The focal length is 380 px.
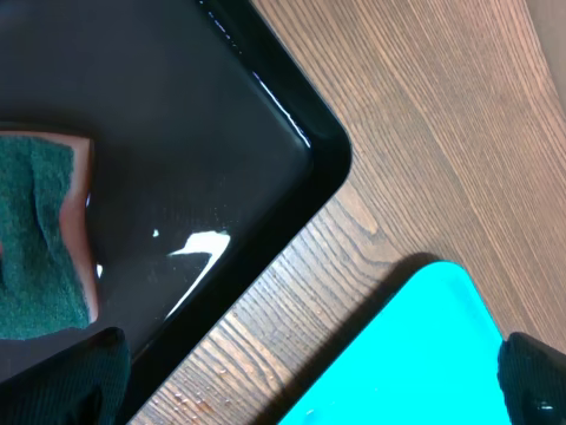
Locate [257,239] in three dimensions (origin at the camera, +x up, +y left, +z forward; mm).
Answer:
(-17, 15, 242)

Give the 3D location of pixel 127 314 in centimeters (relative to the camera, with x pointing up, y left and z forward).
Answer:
(-5.7, 8.7, 22.2)

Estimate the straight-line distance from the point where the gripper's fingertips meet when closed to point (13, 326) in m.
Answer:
0.15

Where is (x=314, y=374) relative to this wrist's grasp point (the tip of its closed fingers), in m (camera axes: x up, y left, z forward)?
(-0.087, -0.017, 0.189)

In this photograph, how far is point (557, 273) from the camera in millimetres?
403

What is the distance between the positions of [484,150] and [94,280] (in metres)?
0.32

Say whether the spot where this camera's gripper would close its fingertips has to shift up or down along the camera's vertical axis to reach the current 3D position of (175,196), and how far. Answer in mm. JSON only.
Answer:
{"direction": "up", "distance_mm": 43}

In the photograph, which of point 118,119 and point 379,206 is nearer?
point 118,119

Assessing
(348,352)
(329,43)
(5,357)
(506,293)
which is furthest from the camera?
(506,293)

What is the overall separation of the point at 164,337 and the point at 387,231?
176 mm

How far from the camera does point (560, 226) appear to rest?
39.7 centimetres

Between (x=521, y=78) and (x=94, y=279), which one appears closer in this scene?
(x=94, y=279)

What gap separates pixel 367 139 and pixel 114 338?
22.9 cm

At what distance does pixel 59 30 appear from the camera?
0.19 metres

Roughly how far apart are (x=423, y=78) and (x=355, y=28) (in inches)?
2.82

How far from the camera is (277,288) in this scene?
26.3 cm

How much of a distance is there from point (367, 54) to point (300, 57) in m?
0.06

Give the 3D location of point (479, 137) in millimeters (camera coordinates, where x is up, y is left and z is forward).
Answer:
(67, -176, 330)

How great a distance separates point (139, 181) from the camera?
0.710ft

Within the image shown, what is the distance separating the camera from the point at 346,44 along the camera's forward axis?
265 millimetres

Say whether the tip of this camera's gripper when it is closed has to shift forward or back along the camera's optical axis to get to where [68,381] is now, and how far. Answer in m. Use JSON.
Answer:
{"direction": "back", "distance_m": 0.019}

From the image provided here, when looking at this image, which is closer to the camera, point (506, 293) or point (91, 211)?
point (91, 211)

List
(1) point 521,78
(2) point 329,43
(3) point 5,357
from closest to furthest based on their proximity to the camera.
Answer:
(3) point 5,357 → (2) point 329,43 → (1) point 521,78

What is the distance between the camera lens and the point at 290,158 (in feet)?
0.82

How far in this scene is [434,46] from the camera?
298mm

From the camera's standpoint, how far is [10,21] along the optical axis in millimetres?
186

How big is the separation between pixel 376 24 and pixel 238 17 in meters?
0.12
